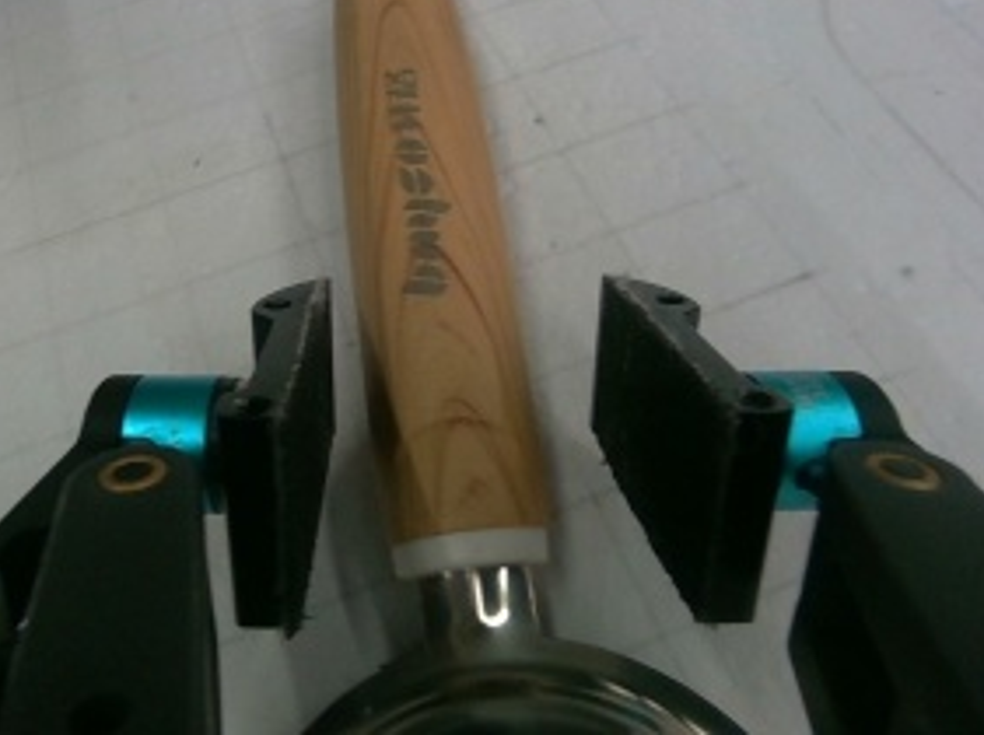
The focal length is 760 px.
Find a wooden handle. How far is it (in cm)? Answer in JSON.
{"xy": [432, 271], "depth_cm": 10.4}
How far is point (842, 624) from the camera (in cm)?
6.3
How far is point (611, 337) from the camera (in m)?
0.091
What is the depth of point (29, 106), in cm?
15.9
